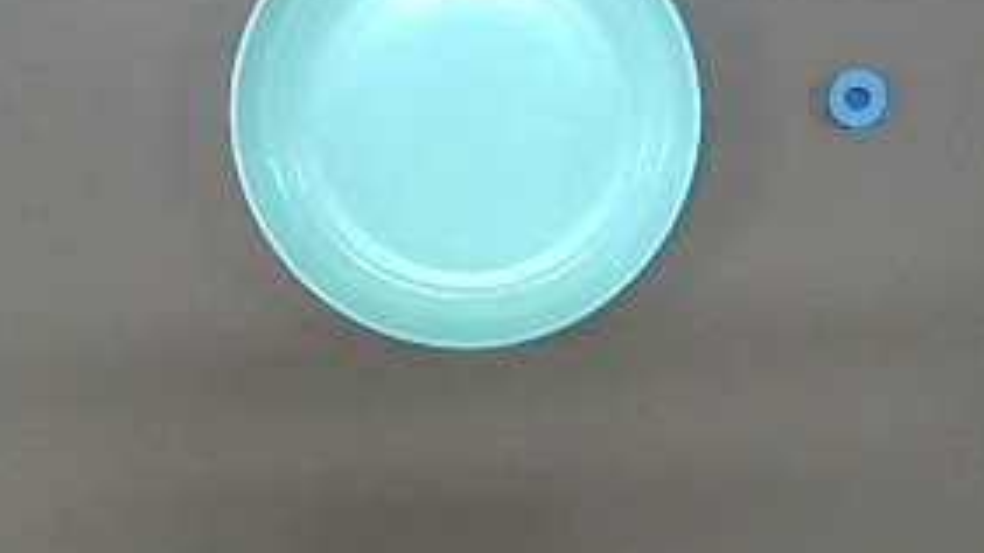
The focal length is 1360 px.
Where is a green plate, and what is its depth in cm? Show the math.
Location: (463, 113)
Opposite edges: (229, 113), (702, 113)
Size in pixels = 702 - 229 = 473 px
Actual size: about 19.7 cm
Depth = focal length * actual size / size in pixels = 1360 * 19.7 / 473 = 56.6 cm
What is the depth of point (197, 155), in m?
0.59
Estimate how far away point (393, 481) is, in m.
0.62
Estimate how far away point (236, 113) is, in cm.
56.7
